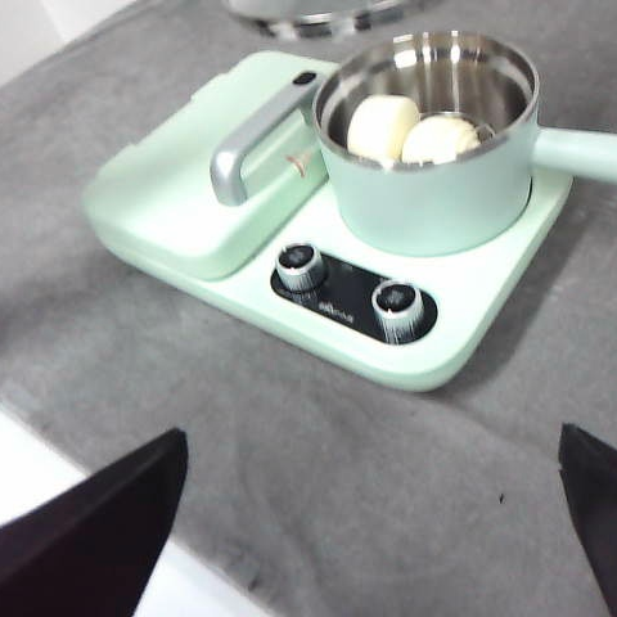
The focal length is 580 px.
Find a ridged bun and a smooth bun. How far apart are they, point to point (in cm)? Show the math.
Ridged bun: at (440, 140), depth ~ 40.2 cm
Smooth bun: at (382, 126), depth ~ 41.9 cm
Difference in the image plane ~ 4.3 cm
Depth difference = 41.9 - 40.2 = 1.7 cm
Distance = sqrt(difference in the image plane**2 + depth difference**2) = sqrt(4.3**2 + 1.7**2) = 4.6 cm
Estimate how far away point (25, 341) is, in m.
0.515
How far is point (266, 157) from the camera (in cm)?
44.8
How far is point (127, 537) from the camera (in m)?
0.098
